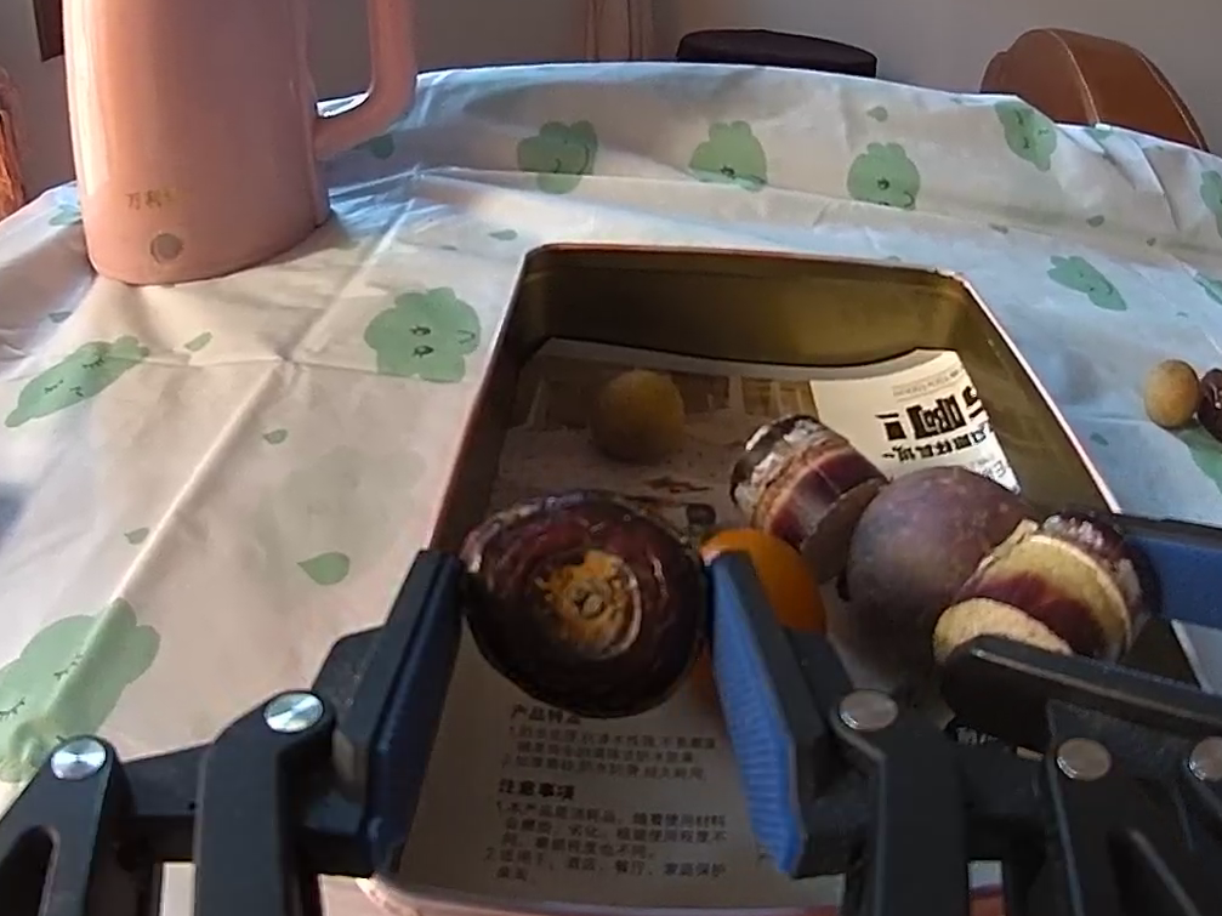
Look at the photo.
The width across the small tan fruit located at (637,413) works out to 27 millimetres.
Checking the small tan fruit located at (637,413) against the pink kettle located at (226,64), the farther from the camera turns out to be the pink kettle.
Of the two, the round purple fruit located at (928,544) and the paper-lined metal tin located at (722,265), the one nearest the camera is the round purple fruit.
